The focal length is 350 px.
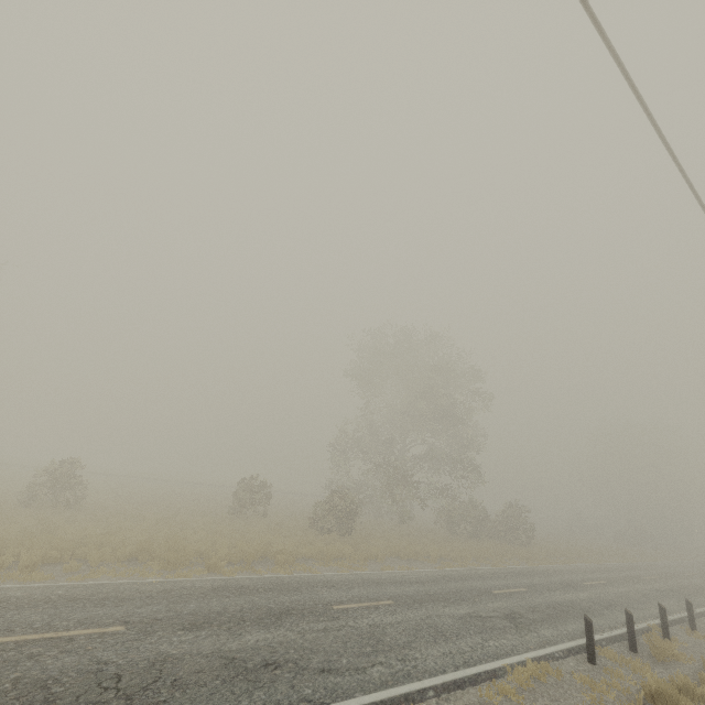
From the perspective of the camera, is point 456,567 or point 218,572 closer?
point 218,572

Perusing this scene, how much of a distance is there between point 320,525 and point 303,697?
20188 mm

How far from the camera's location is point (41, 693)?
5184 mm

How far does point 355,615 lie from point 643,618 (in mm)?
11796

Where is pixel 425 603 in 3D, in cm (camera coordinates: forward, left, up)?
(1138, -236, -809)

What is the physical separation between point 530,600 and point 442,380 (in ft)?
60.9

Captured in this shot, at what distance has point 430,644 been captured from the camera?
8531 mm

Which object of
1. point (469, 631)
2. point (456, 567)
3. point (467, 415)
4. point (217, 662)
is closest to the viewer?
point (217, 662)

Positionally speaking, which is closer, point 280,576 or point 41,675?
point 41,675

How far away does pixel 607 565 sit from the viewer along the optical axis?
2483cm

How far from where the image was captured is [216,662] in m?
6.55

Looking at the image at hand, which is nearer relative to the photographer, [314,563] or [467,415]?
[314,563]

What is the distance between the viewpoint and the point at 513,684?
7625mm

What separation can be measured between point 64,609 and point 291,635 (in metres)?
5.04

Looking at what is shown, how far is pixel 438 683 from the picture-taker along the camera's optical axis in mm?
7043

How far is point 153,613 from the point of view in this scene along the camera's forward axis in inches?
322

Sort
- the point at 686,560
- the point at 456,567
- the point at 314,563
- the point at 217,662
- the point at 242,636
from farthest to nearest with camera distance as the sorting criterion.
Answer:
the point at 686,560 > the point at 456,567 > the point at 314,563 > the point at 242,636 > the point at 217,662

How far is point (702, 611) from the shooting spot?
15.5m
